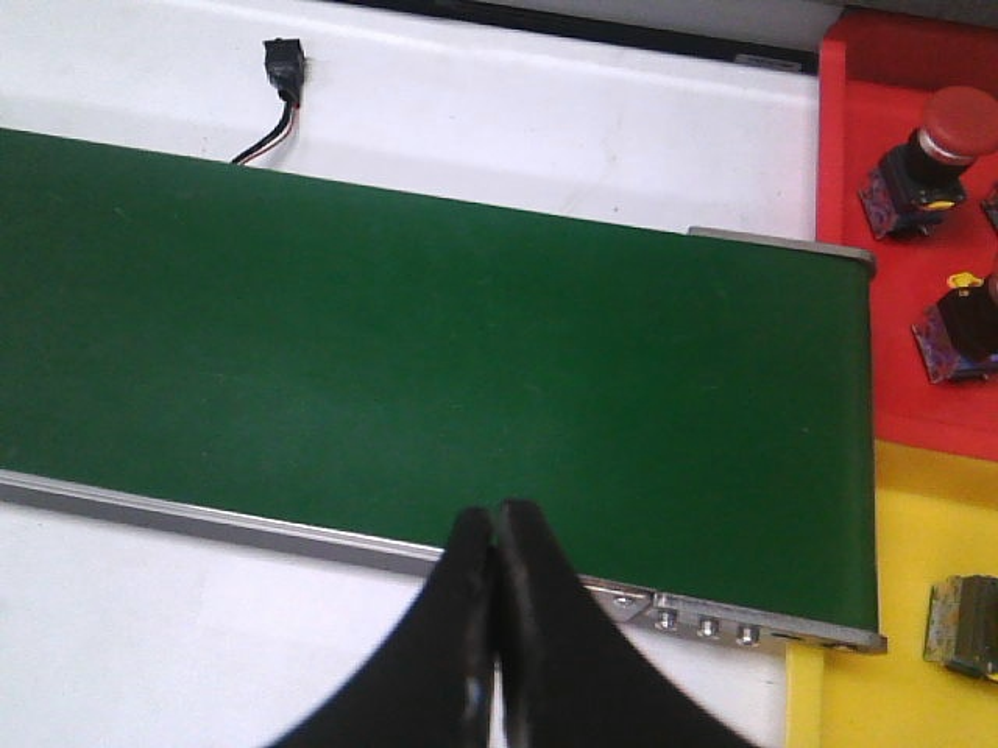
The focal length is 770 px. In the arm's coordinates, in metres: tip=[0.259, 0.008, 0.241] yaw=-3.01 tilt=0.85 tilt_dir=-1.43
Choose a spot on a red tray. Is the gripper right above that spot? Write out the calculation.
Red tray: pixel (884, 61)
Going straight down, the gripper lands at: (515, 678)
Gap right in the picture ≈ 0.213 m
Gap up in the picture ≈ 0.322 m
Picture right, in the arm's axes = (cos(yaw), sin(yaw)) = (cos(-3.01), sin(-3.01)) = (-0.991, -0.131)
Picture up, in the arm's axes = (-sin(yaw), cos(yaw)) = (0.131, -0.991)
Move = gap right × picture right + gap up × picture up = 0.213 × (-0.991, -0.131) + 0.322 × (0.131, -0.991) = (-0.169, -0.347) m
New position = tip + move = (0.259, 0.008) + (-0.169, -0.347) = (0.090, -0.339) m
Distance to move = √((-0.169)² + (-0.347)²) = 0.386 m
Lined up (within 0.02 m)? 0.386 ≥ 0.02, so no
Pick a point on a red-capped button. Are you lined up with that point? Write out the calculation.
Red-capped button: pixel (961, 112)
Going straight down, the gripper lands at: (515, 678)
Gap right in the picture ≈ 0.201 m
Gap up in the picture ≈ 0.228 m
Picture right, in the arm's axes = (cos(yaw), sin(yaw)) = (cos(-3.01), sin(-3.01)) = (-0.991, -0.131)
Picture up, in the arm's axes = (-sin(yaw), cos(yaw)) = (0.131, -0.991)
Move = gap right × picture right + gap up × picture up = 0.201 × (-0.991, -0.131) + 0.228 × (0.131, -0.991) = (-0.169, -0.252) m
New position = tip + move = (0.259, 0.008) + (-0.169, -0.252) = (0.090, -0.244) m
Distance to move = √((-0.169)² + (-0.252)²) = 0.303 m
Lined up (within 0.02 m)? 0.303 ≥ 0.02, so no
